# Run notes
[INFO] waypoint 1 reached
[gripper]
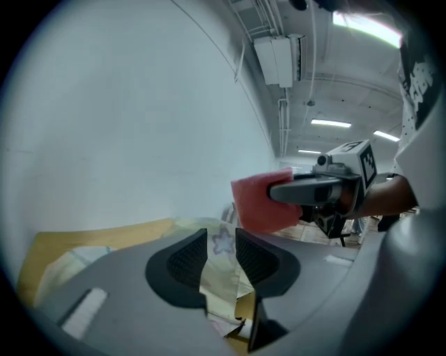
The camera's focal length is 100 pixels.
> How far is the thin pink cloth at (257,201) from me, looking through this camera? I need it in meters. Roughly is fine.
about 0.14 m
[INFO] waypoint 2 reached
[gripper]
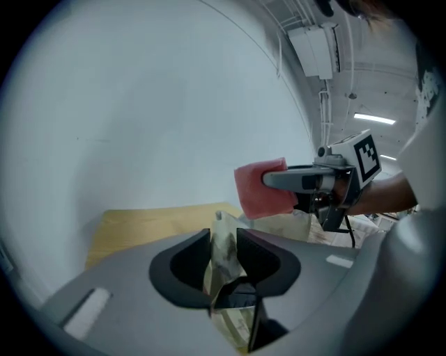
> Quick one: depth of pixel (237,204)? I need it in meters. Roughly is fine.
about 0.74 m
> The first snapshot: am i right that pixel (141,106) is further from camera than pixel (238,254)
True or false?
true
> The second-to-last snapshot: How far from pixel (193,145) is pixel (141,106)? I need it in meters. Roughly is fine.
about 0.34 m
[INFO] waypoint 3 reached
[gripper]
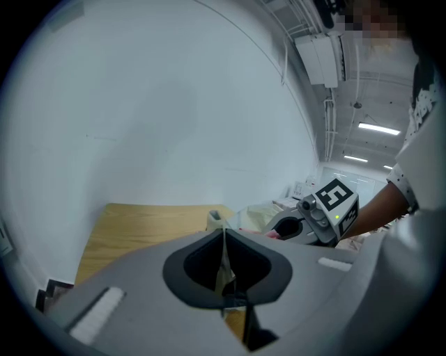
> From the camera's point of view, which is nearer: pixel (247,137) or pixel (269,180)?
pixel (247,137)
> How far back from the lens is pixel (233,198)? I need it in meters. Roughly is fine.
about 0.73 m
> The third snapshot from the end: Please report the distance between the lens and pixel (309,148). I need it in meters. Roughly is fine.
about 3.94 m
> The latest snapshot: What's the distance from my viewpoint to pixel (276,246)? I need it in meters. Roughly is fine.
about 0.06 m
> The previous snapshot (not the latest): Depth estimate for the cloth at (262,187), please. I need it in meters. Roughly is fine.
about 0.16 m
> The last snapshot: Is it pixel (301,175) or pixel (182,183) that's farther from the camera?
pixel (301,175)
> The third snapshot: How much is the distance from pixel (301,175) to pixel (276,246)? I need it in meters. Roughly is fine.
about 2.35 m
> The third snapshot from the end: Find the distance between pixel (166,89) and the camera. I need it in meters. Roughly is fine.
about 0.38 m
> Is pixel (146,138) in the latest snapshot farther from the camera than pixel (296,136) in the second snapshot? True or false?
false
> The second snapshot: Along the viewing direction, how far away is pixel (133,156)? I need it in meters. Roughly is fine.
about 0.30 m
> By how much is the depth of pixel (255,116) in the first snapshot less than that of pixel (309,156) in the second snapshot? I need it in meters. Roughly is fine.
0.87 m
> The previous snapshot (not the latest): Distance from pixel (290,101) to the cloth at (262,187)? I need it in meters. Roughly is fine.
about 1.59 m
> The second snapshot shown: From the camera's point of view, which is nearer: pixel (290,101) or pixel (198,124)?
pixel (198,124)
